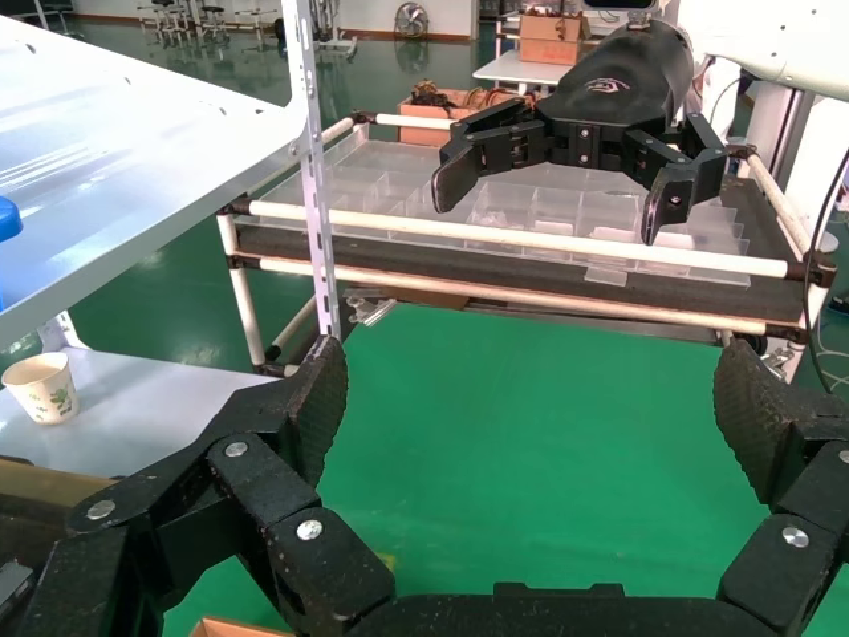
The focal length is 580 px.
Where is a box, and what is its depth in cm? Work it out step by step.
Position in the image: (553, 36)
Edges: (520, 40), (584, 40)
Size in pixels = 584 - 520 = 64 px
Physical size ≈ 37.1 cm
Distance from the camera = focal length * physical size / size in pixels = 580 * 37.1 / 64 = 336.2 cm
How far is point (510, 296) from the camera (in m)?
1.01
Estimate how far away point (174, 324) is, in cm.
203.7
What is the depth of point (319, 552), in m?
0.08
